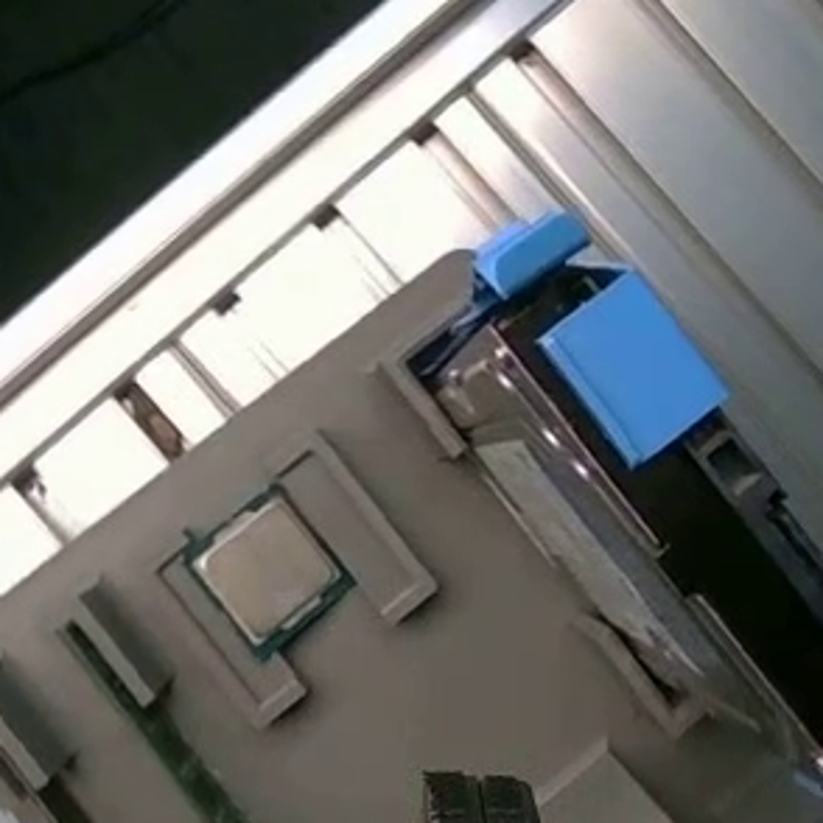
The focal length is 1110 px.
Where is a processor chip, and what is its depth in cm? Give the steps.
Position in the image: (267, 566)
Endpoints: (227, 522), (308, 619)
Size in pixels = √((308 - 227)² + (619 - 522)²) = 126 px
True size ≈ 3.6 cm
Distance from the camera = focal length × true size / size in pixels = 1110 × 3.6 / 126 = 31.7 cm
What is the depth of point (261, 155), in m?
0.334
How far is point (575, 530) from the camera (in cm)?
23.4
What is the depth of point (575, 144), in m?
0.339
